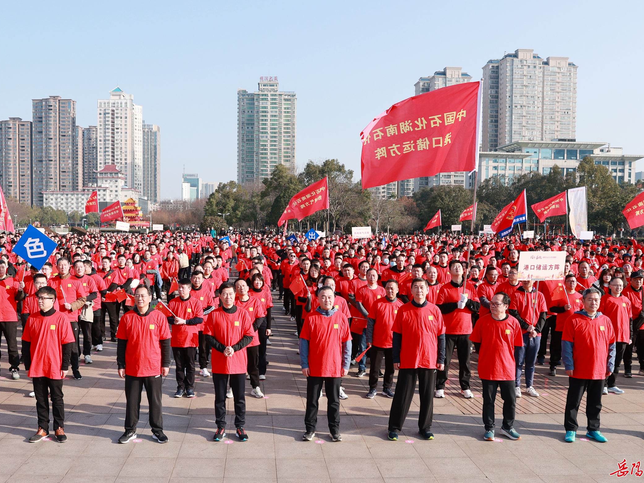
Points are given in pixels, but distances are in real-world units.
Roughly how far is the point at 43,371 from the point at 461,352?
503cm

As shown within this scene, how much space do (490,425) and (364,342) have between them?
3.16 m

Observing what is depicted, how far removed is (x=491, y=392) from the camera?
5976mm

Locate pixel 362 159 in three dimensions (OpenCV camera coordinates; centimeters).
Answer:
(65, -133, 911)

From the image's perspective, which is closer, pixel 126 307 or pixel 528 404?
pixel 528 404

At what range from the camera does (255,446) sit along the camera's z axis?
5542mm

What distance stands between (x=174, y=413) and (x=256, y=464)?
1.78 metres

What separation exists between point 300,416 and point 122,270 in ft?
18.2

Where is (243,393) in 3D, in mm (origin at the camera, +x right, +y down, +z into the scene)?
(-822, 1589, 5723)

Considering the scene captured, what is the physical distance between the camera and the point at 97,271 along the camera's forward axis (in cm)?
1048

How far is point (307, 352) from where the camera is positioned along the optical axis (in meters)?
6.61

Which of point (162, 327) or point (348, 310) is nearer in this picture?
point (162, 327)

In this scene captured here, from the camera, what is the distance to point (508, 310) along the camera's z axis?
22.7 ft

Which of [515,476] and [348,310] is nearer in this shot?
[515,476]

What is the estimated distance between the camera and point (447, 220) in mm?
59378

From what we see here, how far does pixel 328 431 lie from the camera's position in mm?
6101

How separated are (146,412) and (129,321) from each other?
61.3 inches

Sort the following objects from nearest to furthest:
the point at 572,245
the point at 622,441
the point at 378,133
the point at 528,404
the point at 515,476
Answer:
the point at 515,476 → the point at 622,441 → the point at 528,404 → the point at 378,133 → the point at 572,245

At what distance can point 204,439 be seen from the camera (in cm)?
568

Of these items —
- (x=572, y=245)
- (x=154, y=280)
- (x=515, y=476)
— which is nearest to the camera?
(x=515, y=476)

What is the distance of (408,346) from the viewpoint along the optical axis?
5.92m

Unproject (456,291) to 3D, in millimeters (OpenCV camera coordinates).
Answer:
(1823, 689, 7785)

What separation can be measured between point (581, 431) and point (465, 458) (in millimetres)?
1690
